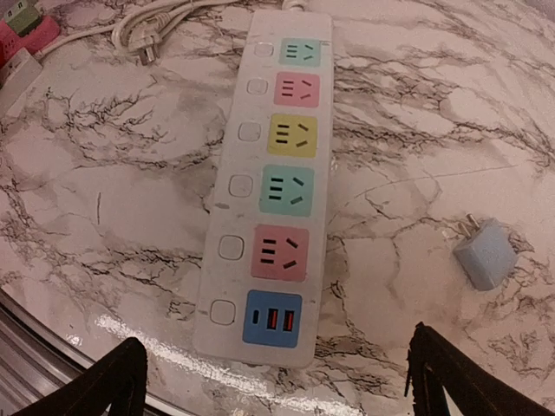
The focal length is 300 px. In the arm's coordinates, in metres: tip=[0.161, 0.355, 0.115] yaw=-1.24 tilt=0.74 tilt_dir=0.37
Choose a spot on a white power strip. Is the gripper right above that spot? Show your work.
White power strip: pixel (264, 249)
Spot straight below the gripper: (277, 328)
Offset right in the image ≈ -0.007 m
Offset up in the image ≈ 0.050 m
Image right, in the arm's axes = (cos(yaw), sin(yaw)) = (cos(-1.24), sin(-1.24)) = (0.325, -0.946)
Image up, in the arm's axes = (-sin(yaw), cos(yaw)) = (0.946, 0.325)
Move = offset right * image right + offset up * image up = -0.007 * (0.325, -0.946) + 0.050 * (0.946, 0.325) = (0.045, 0.023) m
New position = tip + move = (0.161, 0.355) + (0.045, 0.023) = (0.206, 0.378) m
Distance to move = sqrt(0.045^2 + 0.023^2) = 0.051 m
Lined up (within 0.02 m)? 0.051 >= 0.02, so no
